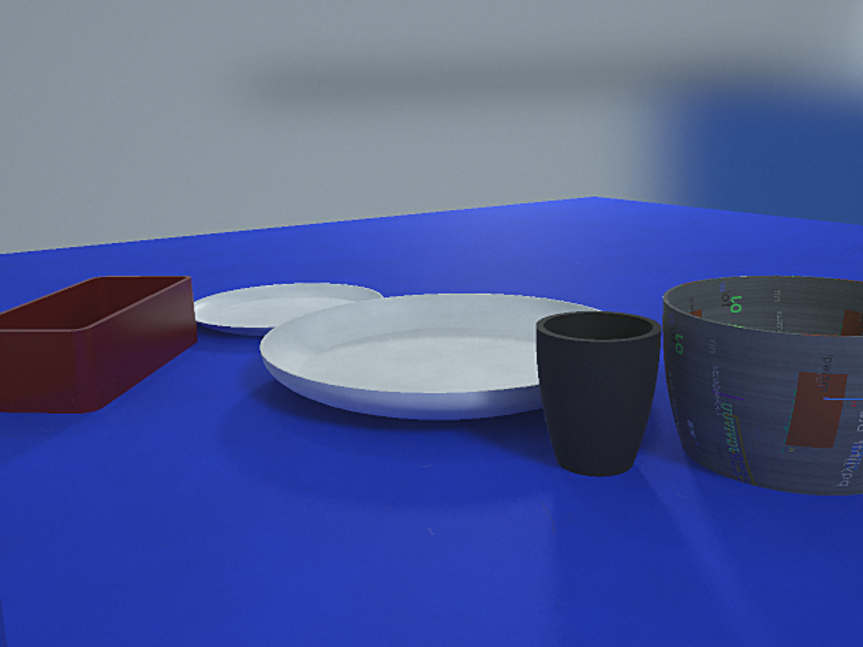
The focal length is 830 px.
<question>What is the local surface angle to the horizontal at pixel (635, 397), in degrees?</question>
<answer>83 degrees</answer>
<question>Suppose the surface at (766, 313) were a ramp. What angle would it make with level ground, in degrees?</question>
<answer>86 degrees</answer>
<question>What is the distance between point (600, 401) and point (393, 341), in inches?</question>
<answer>8.3 in</answer>
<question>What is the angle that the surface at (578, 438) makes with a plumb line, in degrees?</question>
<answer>13 degrees</answer>
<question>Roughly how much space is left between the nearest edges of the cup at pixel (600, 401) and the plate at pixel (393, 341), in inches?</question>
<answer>0.5 in</answer>
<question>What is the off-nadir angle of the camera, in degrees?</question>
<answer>76 degrees</answer>
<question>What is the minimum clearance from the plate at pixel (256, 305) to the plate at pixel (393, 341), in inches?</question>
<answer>0.7 in</answer>
